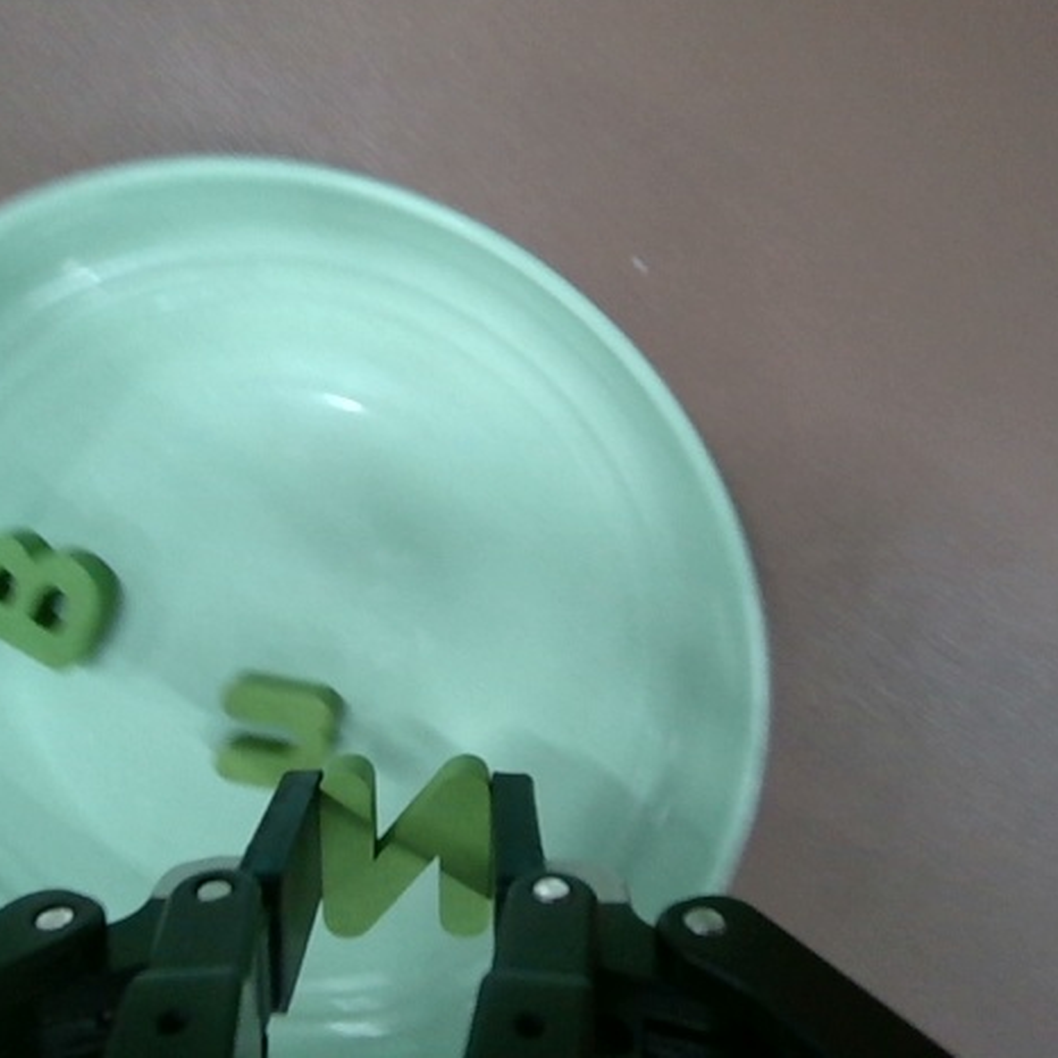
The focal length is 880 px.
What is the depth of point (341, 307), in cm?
17.5
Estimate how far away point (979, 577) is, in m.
0.18
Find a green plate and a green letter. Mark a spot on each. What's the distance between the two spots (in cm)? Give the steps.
Green plate: pixel (364, 457), depth ≈ 18.3 cm
Green letter: pixel (30, 593), depth ≈ 18.5 cm
Difference across the image ≈ 7.7 cm
Depth difference = 18.5 − 18.3 = 0.2 cm
Total distance = √(difference across the image² + depth difference²) = √(7.7² + 0.2²) = 7.7 cm
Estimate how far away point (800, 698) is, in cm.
18.9
